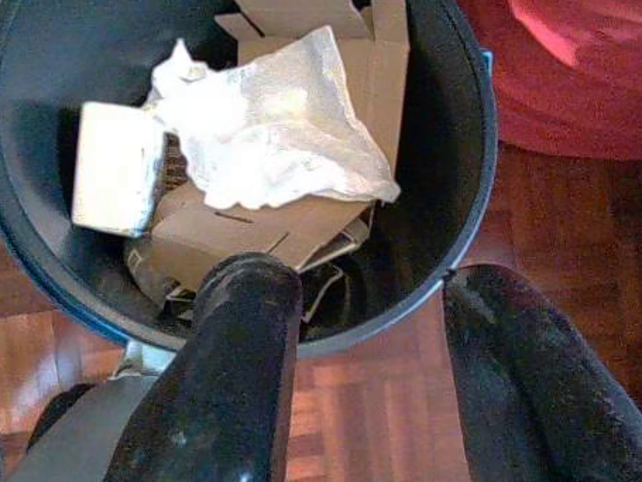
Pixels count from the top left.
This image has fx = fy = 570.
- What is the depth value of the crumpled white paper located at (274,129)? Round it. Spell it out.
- Forty-seven centimetres.
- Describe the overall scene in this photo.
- The camera looks down into a round, dark container standing on a wooden floor. Inside are pieces of cardboard, a crumpled white sheet and a small white box-like item. Two dark gripper fingers reach in from the bottom of the view.
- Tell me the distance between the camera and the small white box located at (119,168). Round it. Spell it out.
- Forty-one centimetres.
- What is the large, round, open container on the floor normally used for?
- Holding rubbish
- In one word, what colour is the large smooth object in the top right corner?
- Red
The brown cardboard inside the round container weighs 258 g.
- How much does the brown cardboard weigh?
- 258 g
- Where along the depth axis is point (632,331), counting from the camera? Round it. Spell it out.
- Sixty-nine centimetres.
